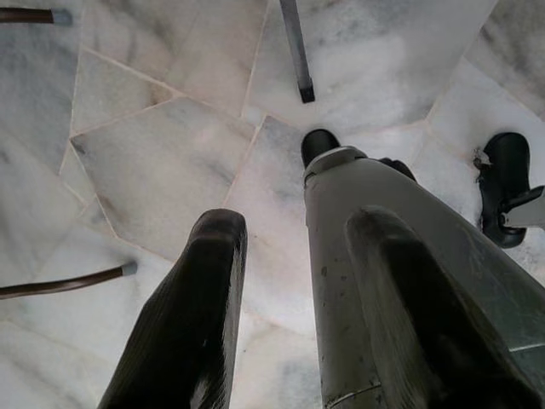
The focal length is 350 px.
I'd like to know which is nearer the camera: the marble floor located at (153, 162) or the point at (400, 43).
point at (400, 43)
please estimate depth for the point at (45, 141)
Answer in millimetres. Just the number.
655
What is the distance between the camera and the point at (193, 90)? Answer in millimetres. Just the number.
602
